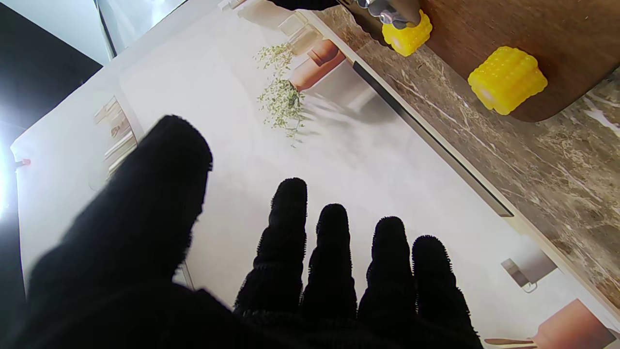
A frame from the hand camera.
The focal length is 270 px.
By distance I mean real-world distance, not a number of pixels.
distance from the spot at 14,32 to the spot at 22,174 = 248.2cm
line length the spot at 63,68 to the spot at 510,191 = 381.3cm
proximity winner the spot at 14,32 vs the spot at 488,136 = The spot at 488,136
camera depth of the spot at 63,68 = 265.9cm
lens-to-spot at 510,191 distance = 38.3cm
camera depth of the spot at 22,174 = 100.2cm
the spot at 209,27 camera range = 91.8cm
